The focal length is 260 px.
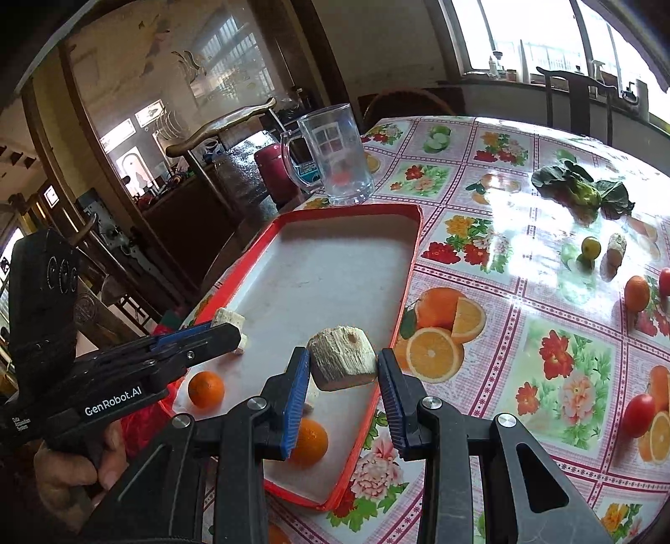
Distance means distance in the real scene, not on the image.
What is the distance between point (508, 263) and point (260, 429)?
9.90 inches

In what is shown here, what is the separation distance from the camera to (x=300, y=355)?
113 mm

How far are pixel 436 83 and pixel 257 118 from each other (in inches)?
46.84

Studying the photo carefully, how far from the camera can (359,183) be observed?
14.48 inches

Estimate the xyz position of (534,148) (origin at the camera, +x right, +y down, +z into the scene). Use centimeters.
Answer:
(33.3, -24.3, 30.4)

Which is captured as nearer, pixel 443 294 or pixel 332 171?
pixel 443 294

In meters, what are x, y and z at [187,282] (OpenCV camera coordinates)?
(-0.781, -0.028, 1.139)

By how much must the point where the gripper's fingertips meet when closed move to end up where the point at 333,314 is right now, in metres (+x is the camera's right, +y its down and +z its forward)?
(-0.009, -0.012, 0.113)

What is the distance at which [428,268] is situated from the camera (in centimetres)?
24.7

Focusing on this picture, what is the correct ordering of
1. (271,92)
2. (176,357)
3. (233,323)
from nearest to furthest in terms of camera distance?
(176,357)
(233,323)
(271,92)

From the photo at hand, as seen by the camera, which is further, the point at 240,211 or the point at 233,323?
the point at 240,211

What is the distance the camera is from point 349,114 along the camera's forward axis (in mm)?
299

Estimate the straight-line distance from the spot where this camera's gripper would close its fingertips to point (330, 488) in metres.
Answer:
0.10

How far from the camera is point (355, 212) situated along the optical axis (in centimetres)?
31.6

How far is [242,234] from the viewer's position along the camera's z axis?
20.33 inches

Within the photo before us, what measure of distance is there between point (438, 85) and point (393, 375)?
177.3 centimetres

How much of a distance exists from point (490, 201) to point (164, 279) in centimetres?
132.1

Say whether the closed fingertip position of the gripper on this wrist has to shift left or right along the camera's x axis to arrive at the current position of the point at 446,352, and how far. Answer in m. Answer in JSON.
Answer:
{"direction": "right", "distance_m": 0.079}

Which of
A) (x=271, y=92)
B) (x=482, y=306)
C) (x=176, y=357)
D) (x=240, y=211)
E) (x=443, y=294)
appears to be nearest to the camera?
(x=176, y=357)

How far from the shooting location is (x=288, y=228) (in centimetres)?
36.3

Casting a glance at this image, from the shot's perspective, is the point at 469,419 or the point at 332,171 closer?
the point at 469,419

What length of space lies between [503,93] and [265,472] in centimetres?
174.1

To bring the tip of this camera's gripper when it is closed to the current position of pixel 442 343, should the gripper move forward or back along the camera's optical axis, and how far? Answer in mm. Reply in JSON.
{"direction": "forward", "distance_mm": 60}

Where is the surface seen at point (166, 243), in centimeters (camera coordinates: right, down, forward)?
(-82.8, -21.0, 99.9)

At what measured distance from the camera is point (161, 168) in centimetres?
100.9

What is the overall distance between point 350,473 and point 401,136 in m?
0.53

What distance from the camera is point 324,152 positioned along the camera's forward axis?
33.5 cm
